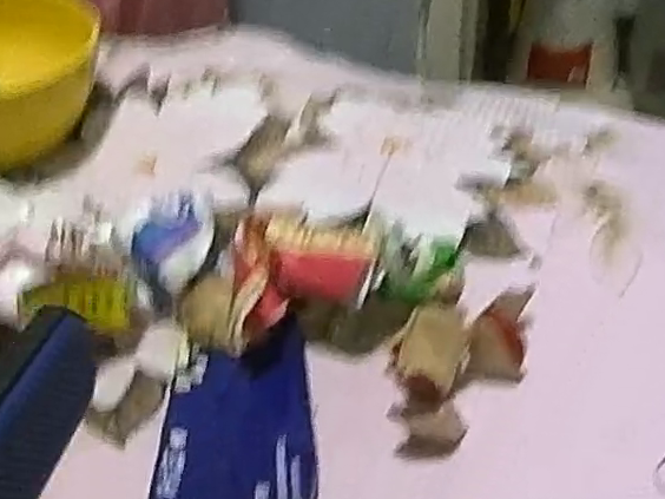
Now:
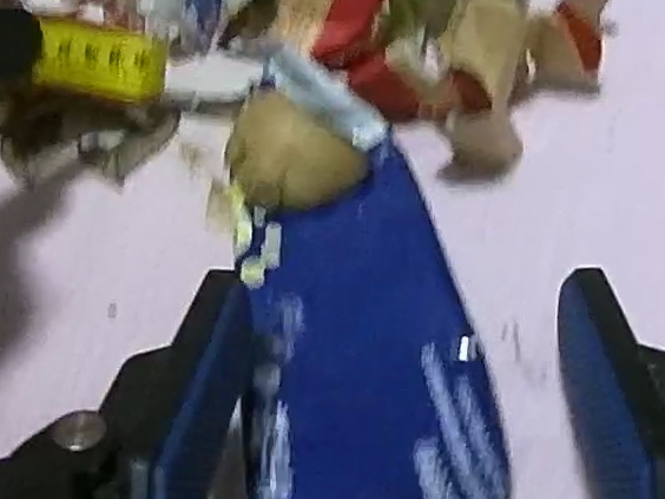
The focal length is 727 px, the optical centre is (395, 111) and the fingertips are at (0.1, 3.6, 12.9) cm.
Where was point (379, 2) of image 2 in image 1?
[341, 304]
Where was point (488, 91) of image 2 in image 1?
[439, 389]
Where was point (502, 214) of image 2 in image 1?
[447, 483]
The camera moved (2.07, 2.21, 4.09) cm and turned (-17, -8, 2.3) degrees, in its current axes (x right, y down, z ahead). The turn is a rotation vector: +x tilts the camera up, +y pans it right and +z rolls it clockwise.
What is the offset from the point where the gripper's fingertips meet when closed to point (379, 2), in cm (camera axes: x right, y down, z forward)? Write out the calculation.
Match in image 1: (341, 304)
Lens distortion: too large to triangulate
Estimated depth ≈ 19.4 cm
Right of the camera = (x − centre x) × depth ÷ focal length = (379 − 395) × 19.4 ÷ 727 = -0.4 cm
Down from the camera = (y − centre y) × depth ÷ focal length = (2 − 111) × 19.4 ÷ 727 = -2.9 cm
Offset = (right, down, depth) − fingertips = (-0.4, -2.9, 19.4) − (0.1, 3.6, 12.9) = (-0.5, -6.5, 6.5) cm
Would closing now pinch that exact spot? no
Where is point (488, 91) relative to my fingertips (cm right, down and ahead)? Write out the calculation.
Match in image 1: (439, 389)
Lens distortion: too large to triangulate
Estimated depth ≈ 16.7 cm
Right of the camera = (x − centre x) × depth ÷ focal length = (488 − 395) × 16.7 ÷ 727 = 2.1 cm
Down from the camera = (y − centre y) × depth ÷ focal length = (91 − 111) × 16.7 ÷ 727 = -0.5 cm
Offset = (right, down, depth) − fingertips = (2.1, -0.5, 16.7) − (0.1, 3.6, 12.9) = (2.0, -4.1, 3.8) cm
Would closing now pinch that exact spot? no
